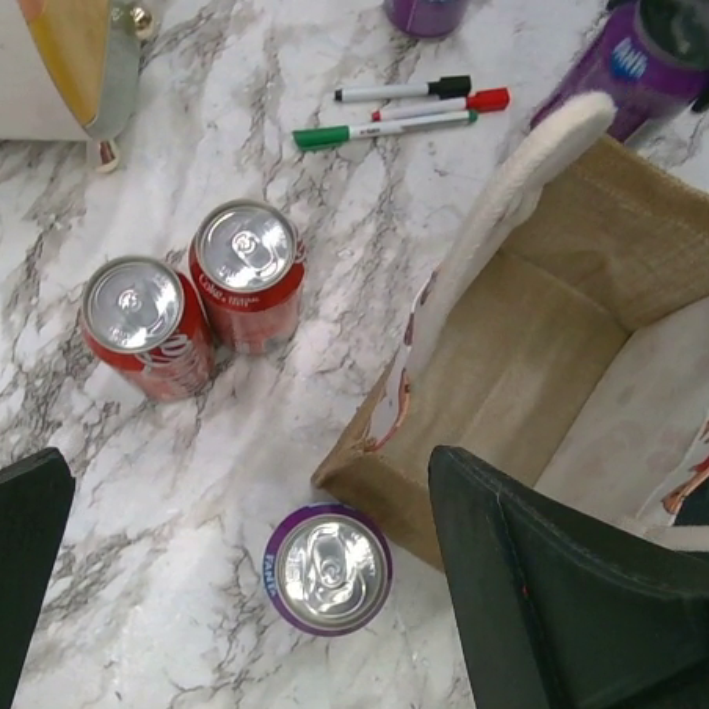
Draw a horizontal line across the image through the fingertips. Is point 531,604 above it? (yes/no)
no
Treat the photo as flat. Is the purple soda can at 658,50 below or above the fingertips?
above
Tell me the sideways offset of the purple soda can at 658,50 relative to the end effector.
20.1 cm to the right
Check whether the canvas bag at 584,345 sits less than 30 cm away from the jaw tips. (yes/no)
no
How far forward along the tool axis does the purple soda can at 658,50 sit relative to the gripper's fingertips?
24.3 cm
